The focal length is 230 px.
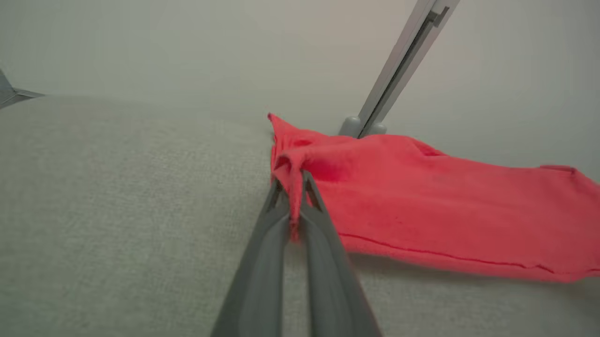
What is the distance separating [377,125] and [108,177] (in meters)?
0.542

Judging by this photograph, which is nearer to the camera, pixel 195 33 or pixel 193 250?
pixel 193 250

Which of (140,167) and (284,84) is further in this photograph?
(284,84)

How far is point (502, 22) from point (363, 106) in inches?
11.36

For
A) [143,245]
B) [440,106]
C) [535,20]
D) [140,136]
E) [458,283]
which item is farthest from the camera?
[440,106]

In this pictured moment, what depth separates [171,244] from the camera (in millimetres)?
164

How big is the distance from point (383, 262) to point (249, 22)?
482 millimetres

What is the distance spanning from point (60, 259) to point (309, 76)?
487 mm

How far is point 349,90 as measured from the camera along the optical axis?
52.7 cm

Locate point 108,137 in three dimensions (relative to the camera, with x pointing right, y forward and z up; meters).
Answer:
(-0.191, 0.224, 0.021)

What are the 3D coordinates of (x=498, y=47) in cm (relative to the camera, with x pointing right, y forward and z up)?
(37.9, 42.3, 21.2)

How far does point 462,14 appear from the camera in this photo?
0.399m

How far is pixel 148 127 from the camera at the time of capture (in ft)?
0.813

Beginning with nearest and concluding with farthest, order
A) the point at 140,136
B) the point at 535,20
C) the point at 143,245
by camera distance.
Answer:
the point at 143,245 < the point at 140,136 < the point at 535,20

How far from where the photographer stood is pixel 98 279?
13.9 centimetres

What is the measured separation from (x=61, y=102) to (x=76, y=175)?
132mm

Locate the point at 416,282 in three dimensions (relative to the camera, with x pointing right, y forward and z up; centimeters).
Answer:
(9.7, 18.6, -10.2)

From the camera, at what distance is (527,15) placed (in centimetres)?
38.0

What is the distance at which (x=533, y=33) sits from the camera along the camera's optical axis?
0.397 m

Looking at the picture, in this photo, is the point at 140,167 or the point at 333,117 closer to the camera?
the point at 140,167

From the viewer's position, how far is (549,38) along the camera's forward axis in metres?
0.397

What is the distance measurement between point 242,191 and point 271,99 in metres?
0.402

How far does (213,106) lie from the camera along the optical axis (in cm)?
61.2
